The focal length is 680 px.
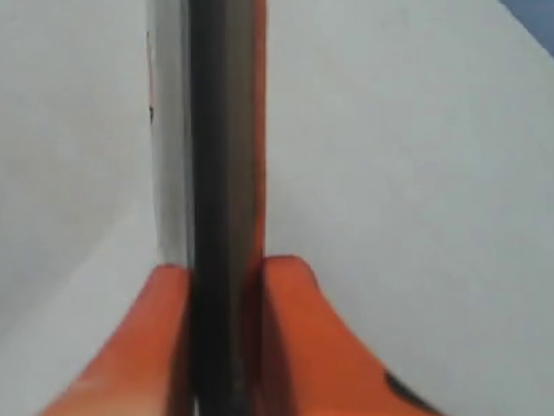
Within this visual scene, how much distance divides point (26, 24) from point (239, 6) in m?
0.312

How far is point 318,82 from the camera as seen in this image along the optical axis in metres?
0.454

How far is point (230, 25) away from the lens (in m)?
0.090

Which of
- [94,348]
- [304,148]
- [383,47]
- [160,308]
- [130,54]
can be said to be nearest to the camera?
[160,308]

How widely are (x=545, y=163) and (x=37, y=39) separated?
0.387 m

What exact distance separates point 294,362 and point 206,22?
45mm

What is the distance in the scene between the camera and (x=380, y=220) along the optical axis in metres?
0.455

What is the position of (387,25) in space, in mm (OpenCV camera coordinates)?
(81, -134, 496)

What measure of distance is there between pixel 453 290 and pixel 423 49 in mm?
175

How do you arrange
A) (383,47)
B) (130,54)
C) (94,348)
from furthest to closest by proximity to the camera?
(383,47) → (130,54) → (94,348)

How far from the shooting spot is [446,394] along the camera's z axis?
454 millimetres

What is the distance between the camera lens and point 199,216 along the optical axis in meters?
0.102

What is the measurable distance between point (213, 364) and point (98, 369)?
0.098ft

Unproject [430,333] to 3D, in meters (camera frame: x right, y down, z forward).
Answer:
(0.096, 0.078, 0.456)

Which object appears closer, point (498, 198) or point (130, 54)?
point (130, 54)

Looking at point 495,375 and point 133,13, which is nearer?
point 133,13

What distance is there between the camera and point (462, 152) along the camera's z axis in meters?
0.504

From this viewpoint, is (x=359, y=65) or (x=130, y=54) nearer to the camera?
(x=130, y=54)

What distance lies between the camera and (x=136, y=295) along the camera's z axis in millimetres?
364

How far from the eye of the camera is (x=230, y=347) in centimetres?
11.0

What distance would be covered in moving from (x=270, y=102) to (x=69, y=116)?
0.130 meters

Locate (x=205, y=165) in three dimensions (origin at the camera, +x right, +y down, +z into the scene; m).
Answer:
(-0.010, -0.006, 0.098)

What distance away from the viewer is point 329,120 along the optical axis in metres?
0.451
